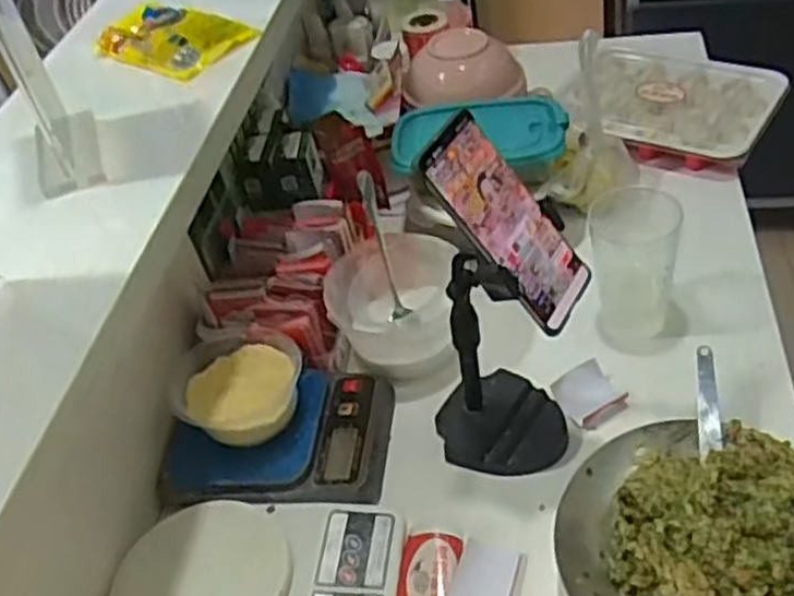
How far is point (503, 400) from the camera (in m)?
0.641
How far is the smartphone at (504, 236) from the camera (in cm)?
59.2
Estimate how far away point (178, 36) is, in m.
0.754
